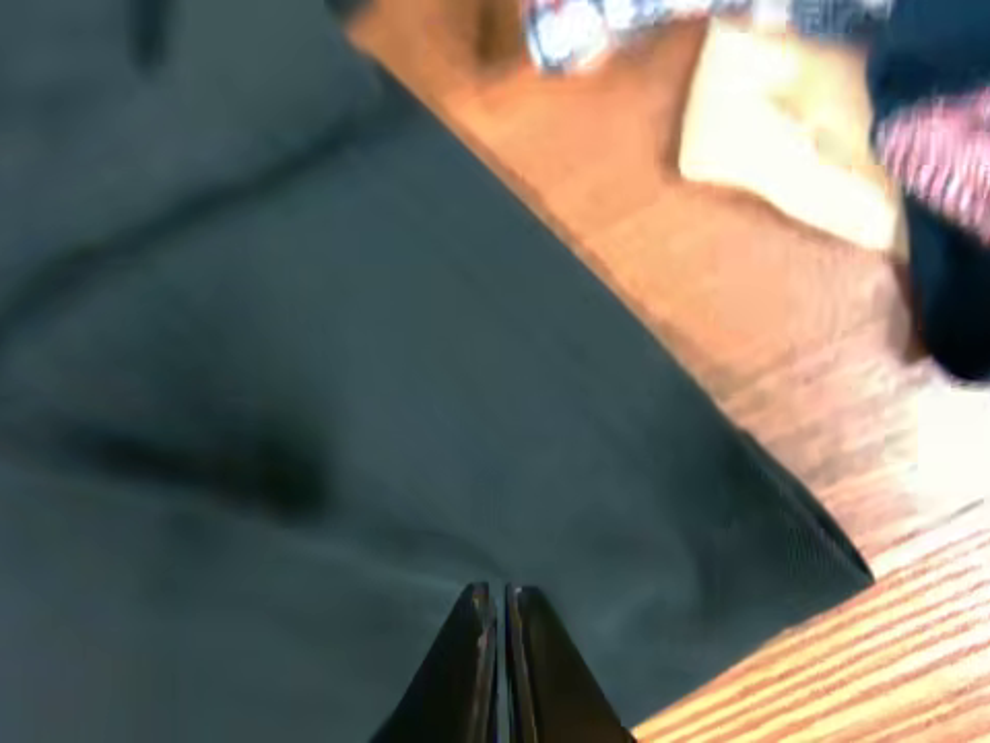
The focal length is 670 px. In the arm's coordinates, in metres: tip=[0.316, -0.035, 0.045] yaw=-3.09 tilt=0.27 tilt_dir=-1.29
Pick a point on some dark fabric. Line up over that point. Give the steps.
Dark fabric: at (271, 399)
Going straight down, the gripper lands at: (530, 486)
Gap right in the image ≈ -0.059 m
Gap up in the image ≈ 0.018 m
Image right, in the arm's axes = (cos(yaw), sin(yaw)) = (cos(-3.09), sin(-3.09)) = (-0.999, -0.052)
Image up, in the arm's axes = (-sin(yaw), cos(yaw)) = (0.052, -0.999)
Move = gap right · image right + gap up · image up = -0.059 · (-0.999, -0.052) + 0.018 · (0.052, -0.999) = (0.060, -0.015) m
Goal = tip + move = (0.316, -0.035) + (0.060, -0.015) = (0.376, -0.050) m
Distance to move = √(0.060² + (-0.015)²) = 0.062 m
Lined up before moving (within 0.02 m)? 0.062 ≥ 0.02, so no
